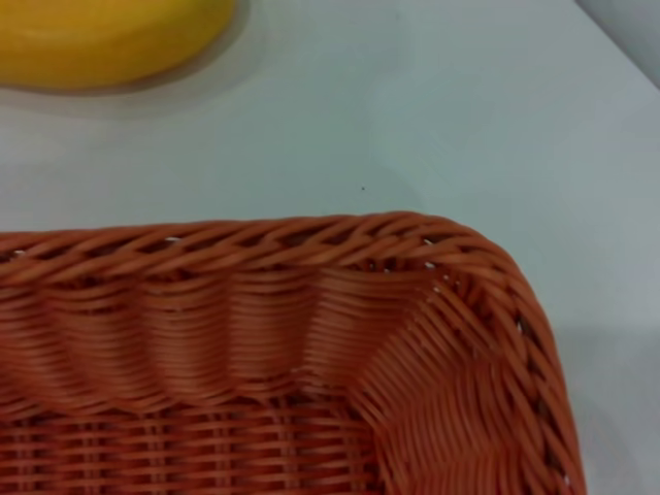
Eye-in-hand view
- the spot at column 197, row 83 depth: 26 centimetres
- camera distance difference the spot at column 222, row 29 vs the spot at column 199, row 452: 6 centimetres
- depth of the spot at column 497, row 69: 28 centimetres
